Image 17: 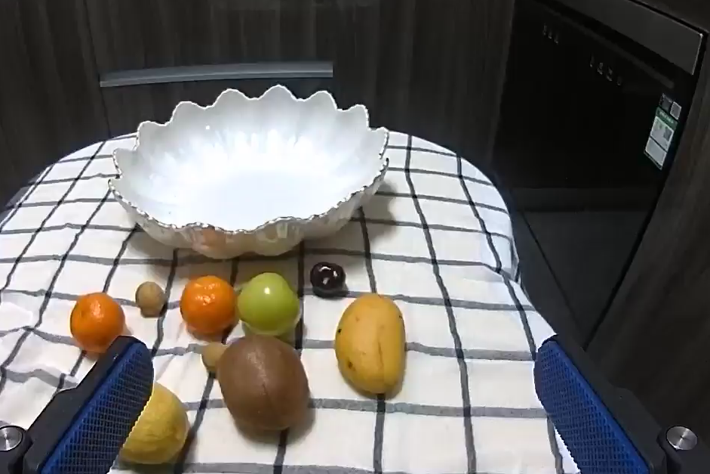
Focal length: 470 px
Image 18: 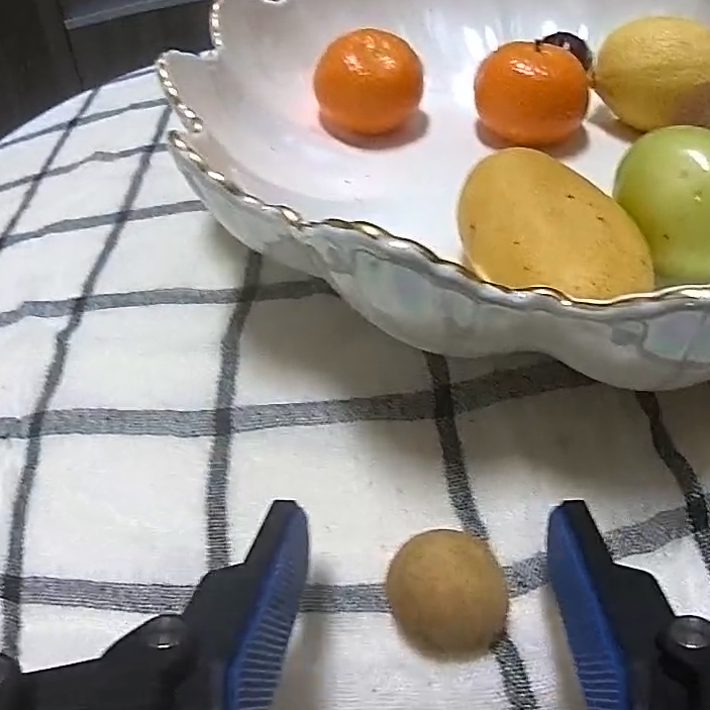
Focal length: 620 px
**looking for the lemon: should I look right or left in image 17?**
left

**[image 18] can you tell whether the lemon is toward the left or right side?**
right

